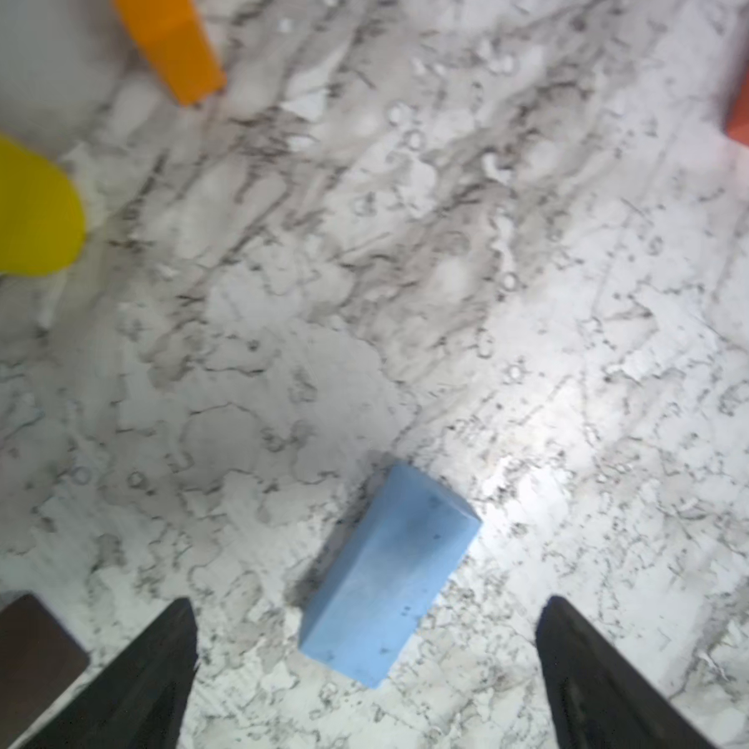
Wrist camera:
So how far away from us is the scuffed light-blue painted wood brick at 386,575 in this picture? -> 12.6 centimeters.
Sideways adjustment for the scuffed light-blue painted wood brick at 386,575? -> 0.7 centimeters to the right.
